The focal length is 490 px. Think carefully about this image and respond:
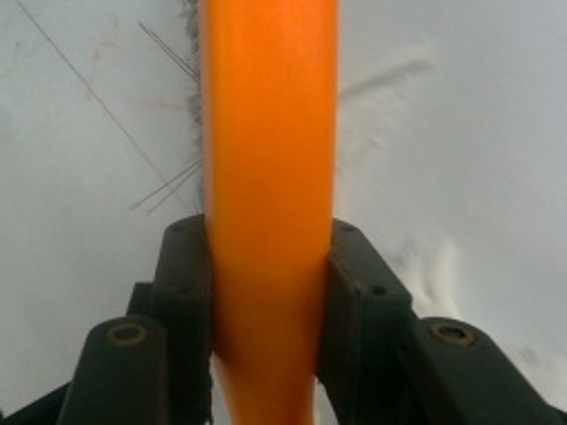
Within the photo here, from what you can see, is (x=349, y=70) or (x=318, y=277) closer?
(x=318, y=277)

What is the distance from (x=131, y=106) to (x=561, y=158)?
14.4 cm

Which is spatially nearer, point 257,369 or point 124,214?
point 257,369

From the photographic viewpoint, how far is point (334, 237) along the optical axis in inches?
3.90

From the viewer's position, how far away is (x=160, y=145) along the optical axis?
0.173 metres

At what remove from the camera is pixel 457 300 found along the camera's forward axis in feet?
0.513

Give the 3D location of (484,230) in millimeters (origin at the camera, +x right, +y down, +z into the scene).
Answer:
(61, 6, 161)

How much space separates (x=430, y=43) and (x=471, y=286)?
83 millimetres

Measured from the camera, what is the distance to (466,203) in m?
0.163

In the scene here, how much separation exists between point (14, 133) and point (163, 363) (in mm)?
152

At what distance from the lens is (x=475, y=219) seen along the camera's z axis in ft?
0.531

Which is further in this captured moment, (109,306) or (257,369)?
(109,306)

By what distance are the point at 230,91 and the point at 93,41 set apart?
0.423ft

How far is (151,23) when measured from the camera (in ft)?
0.604

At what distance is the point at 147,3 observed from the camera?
0.610 ft

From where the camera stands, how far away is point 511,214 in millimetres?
162

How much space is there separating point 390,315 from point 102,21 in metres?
0.165

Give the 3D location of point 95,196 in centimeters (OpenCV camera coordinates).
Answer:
(-6.8, -0.6, 16.9)

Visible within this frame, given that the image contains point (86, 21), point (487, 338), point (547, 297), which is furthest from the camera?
point (86, 21)

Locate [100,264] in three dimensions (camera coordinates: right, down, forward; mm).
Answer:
(-64, 18, 164)

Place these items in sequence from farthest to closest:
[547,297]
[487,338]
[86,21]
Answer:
[86,21], [547,297], [487,338]

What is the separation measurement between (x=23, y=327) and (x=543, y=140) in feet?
0.599

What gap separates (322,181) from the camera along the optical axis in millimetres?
88
